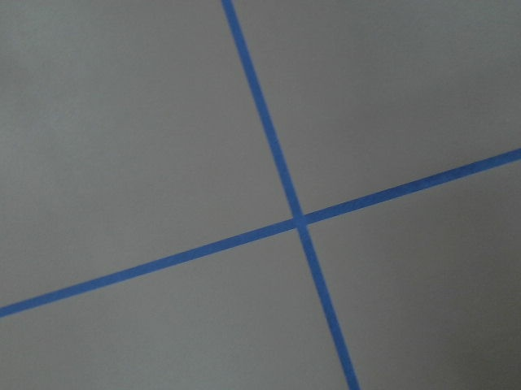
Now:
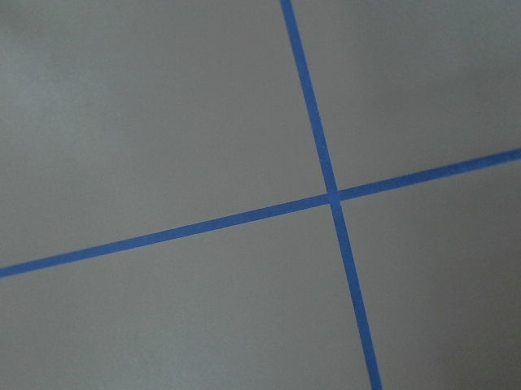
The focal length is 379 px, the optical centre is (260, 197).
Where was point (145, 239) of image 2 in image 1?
[119, 275]
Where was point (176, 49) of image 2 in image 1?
[136, 88]
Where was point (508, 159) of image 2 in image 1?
[467, 172]
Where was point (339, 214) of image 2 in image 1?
[306, 237]
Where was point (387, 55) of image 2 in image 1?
[340, 80]
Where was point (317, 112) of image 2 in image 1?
[278, 140]
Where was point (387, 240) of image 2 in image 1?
[356, 260]
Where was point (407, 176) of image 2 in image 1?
[369, 196]
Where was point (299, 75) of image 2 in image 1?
[257, 105]
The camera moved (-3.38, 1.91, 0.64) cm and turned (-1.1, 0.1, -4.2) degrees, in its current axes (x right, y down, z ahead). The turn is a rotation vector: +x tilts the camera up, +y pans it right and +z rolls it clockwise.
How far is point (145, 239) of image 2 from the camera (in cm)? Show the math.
Match in image 1: (119, 275)
Lens distortion: small
Corrected for the turn = (119, 275) rotated by (1.1, -0.1, 4.2) degrees = (114, 257)
Disparity in x = 114 − 145 = -31 px
Pixels from centre = 114 − 260 = -146 px
Depth = (focal length × move right − pixels from centre × move ahead) / disparity = (379 × (-3.38) − (-146) × 0.64) / (-31) = (-1281.02 − (-93.44)) / (-31) = -1187.58 / (-31) = 38.3 cm
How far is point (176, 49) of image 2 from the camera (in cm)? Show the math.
Match in image 1: (136, 88)
Lens distortion: small
Corrected for the turn = (136, 88) rotated by (1.1, -0.1, 4.2) degrees = (143, 71)
Disparity in x = 143 − 176 = -33 px
Pixels from centre = 143 − 260 = -117 px
Depth = (focal length × move right − pixels from centre × move ahead) / disparity = (379 × (-3.38) − (-117) × 0.64) / (-33) = (-1281.02 − (-74.88)) / (-33) = -1206.14 / (-33) = 36.5 cm
